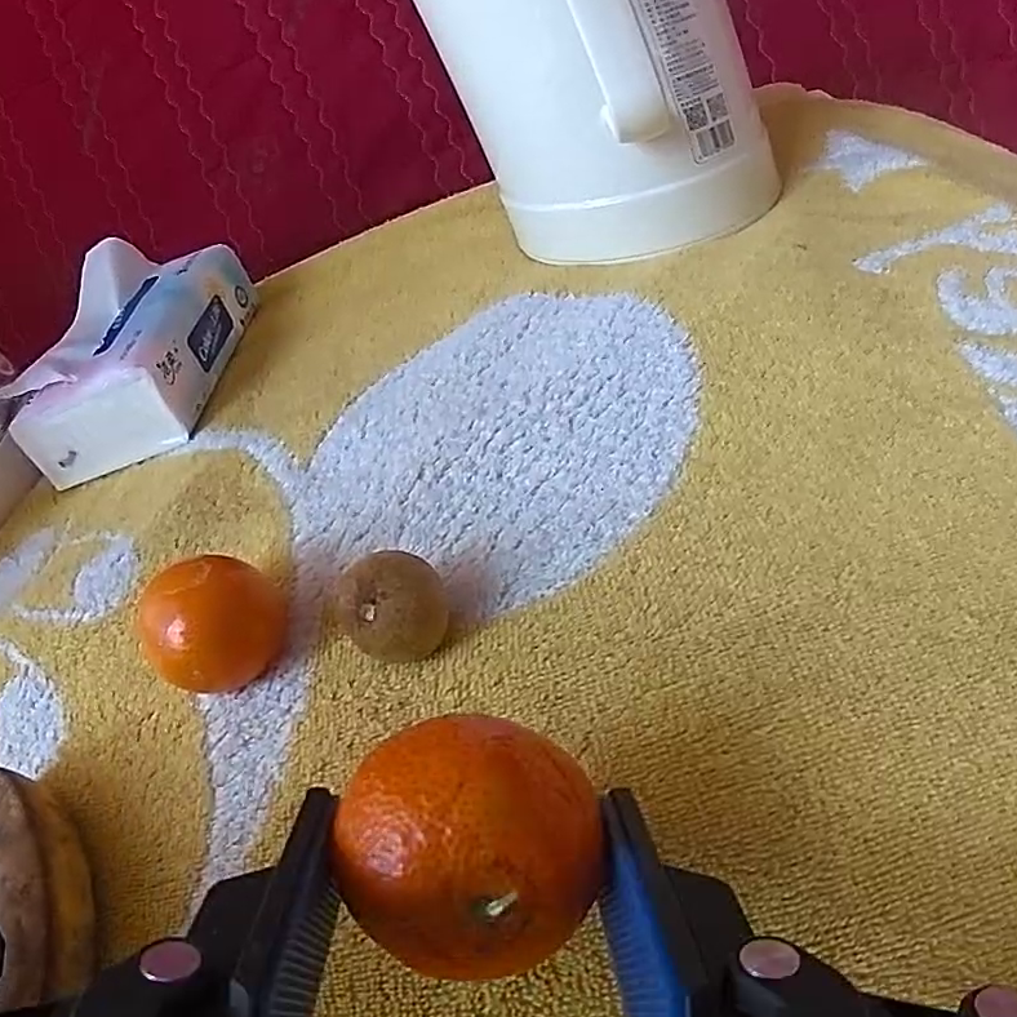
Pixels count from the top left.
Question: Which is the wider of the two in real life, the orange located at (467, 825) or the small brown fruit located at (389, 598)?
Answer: the orange

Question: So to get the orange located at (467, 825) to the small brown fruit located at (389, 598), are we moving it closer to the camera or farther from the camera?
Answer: farther

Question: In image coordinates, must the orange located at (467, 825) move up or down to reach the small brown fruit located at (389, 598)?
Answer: up

